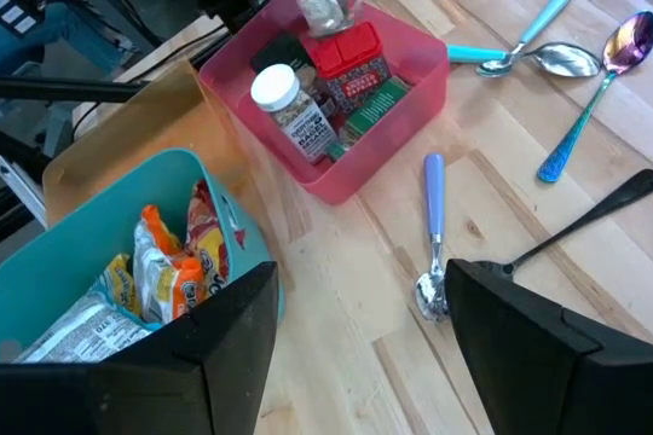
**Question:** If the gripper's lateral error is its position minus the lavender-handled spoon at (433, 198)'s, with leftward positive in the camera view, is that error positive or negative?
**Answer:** Positive

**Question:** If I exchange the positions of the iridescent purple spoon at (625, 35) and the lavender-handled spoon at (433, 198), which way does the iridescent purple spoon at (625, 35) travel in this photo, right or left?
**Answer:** Left

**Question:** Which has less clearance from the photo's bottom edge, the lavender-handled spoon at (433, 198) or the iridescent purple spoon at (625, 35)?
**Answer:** The lavender-handled spoon

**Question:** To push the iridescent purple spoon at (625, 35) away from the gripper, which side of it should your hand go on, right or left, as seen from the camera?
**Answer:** Left

